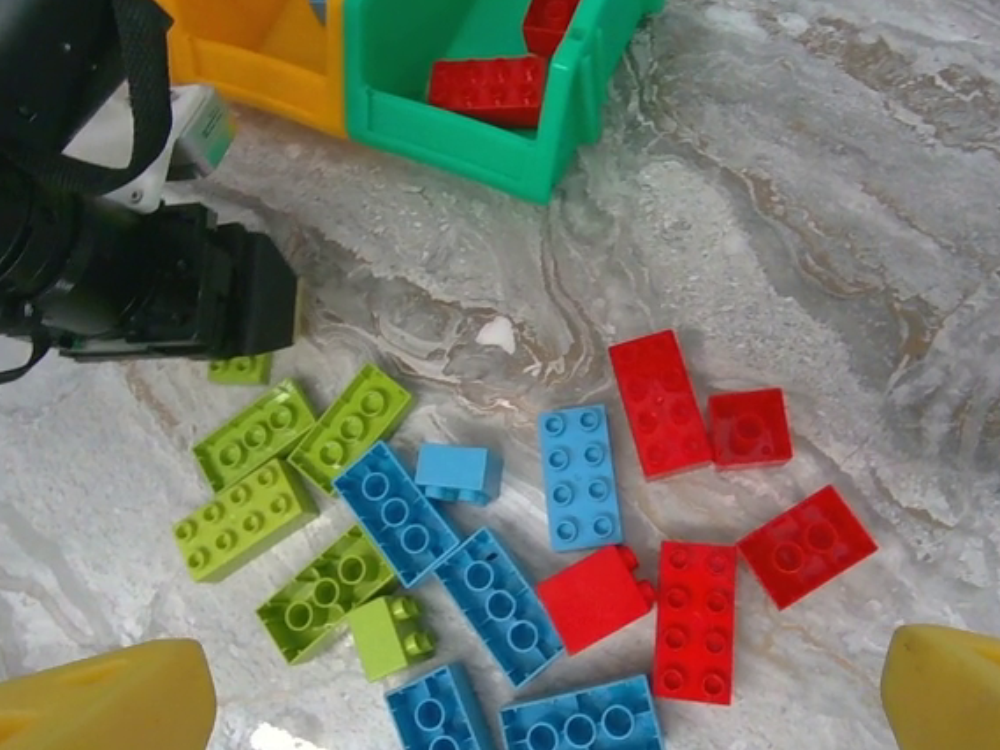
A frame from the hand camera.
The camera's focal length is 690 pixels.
- So if I just push forward from here, do I pass within 3 cm of the green bin red bricks at column 489, row 86? (yes/no)
- no
- how far is the green bin red bricks at column 489, row 86 in front of gripper along the direction its pointing
Use a full sentence.
- The along-axis distance from the fingertips to the green bin red bricks at column 489, row 86 works out to 33.6 cm.
